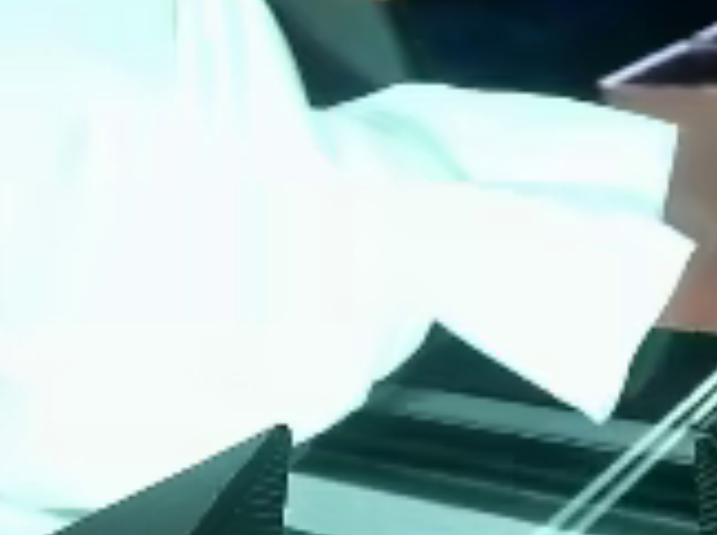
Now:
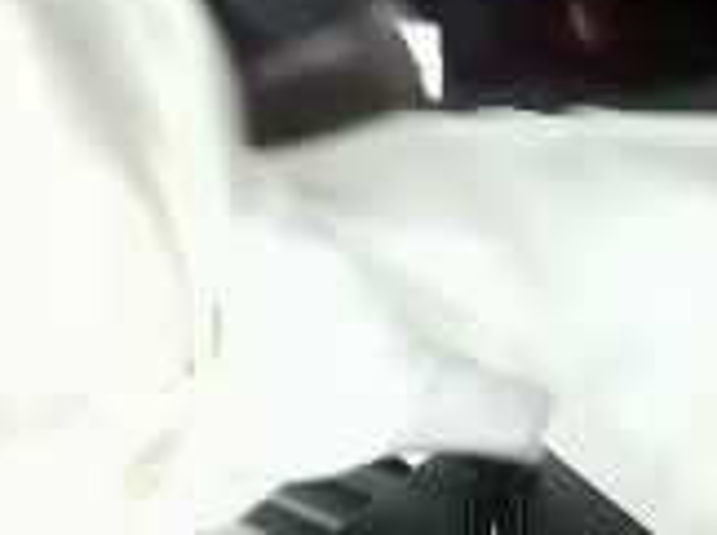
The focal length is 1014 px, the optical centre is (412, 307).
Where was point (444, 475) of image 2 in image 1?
on the gripper
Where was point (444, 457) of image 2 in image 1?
on the gripper
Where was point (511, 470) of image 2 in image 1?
on the gripper
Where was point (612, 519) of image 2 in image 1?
on the gripper
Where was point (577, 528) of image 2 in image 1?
on the gripper
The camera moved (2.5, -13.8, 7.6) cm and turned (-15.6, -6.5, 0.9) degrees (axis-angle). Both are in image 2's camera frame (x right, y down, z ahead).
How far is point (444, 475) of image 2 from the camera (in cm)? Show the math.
Match in image 1: it moves with the camera, so can't triangulate
Estimated depth ≈ 14.0 cm
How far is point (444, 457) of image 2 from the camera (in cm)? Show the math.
Match in image 1: it moves with the camera, so can't triangulate
Estimated depth ≈ 14.9 cm
